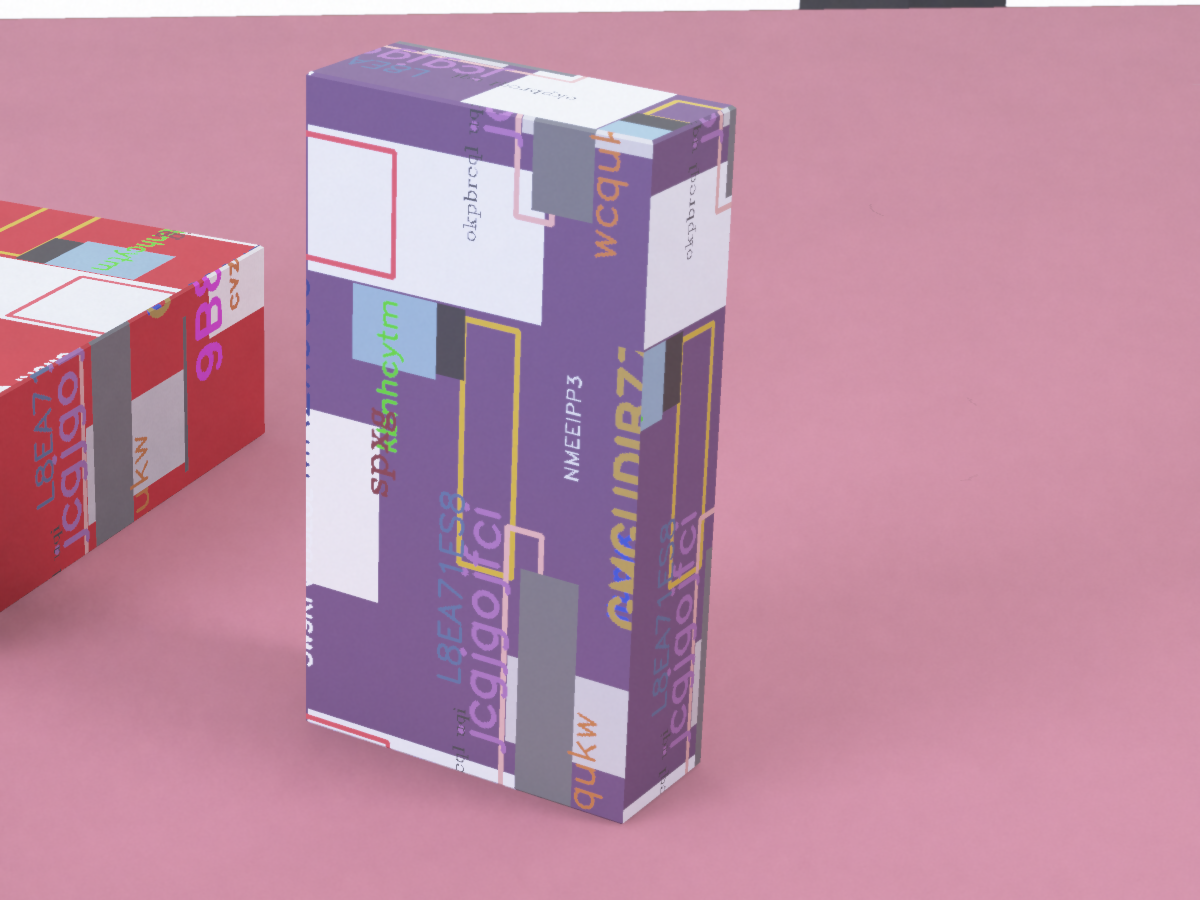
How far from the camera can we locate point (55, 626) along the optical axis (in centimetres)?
80.7

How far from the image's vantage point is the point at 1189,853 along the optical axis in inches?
28.15

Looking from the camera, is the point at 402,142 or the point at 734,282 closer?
the point at 402,142

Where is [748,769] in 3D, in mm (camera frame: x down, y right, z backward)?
(79, 37, -746)

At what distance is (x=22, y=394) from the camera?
0.803 m

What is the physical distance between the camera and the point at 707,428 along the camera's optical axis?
2.324 ft

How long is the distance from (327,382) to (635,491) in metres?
0.086

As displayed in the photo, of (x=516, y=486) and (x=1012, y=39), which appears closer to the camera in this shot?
(x=516, y=486)

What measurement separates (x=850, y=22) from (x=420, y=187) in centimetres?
80.6

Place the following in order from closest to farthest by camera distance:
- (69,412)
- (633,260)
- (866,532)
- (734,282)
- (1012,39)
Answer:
1. (633,260)
2. (69,412)
3. (866,532)
4. (734,282)
5. (1012,39)

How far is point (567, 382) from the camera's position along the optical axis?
2.249 ft

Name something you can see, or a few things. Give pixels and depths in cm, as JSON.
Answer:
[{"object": "box", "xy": [513, 418], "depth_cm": 69.7}]

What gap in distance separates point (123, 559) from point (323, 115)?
198 mm

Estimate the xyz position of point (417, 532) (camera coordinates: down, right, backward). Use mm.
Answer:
(20, -44, -722)

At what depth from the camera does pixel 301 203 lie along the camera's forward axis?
1.163m

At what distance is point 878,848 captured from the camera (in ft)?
2.335

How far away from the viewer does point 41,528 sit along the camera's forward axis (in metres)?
0.825

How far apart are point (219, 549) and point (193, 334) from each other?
0.069 metres
